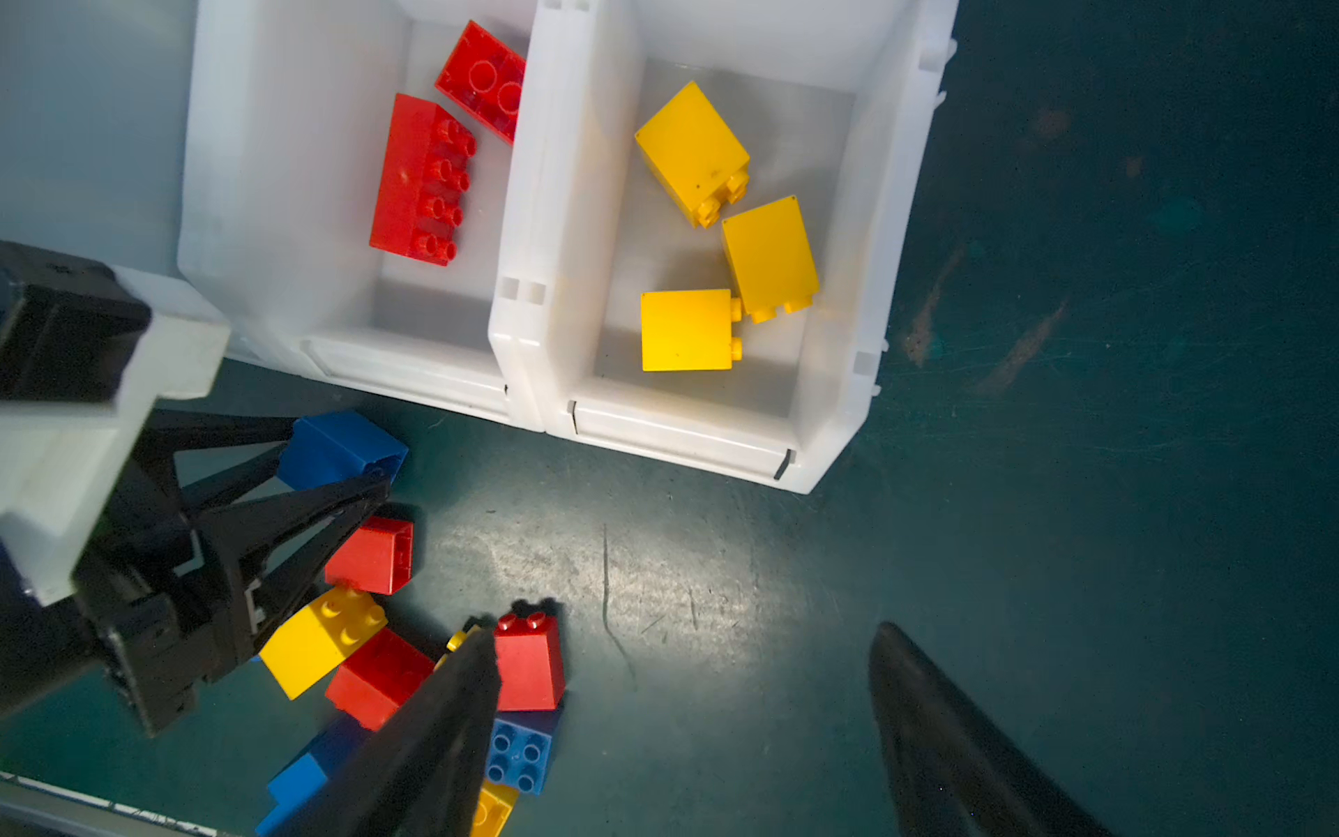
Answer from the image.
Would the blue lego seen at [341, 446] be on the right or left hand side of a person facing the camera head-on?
Right
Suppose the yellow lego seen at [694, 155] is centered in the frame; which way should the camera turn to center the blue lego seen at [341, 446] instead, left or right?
Left
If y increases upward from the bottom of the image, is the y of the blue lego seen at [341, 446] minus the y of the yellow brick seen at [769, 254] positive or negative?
Negative
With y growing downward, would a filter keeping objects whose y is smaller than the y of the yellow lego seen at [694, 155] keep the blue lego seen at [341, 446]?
No
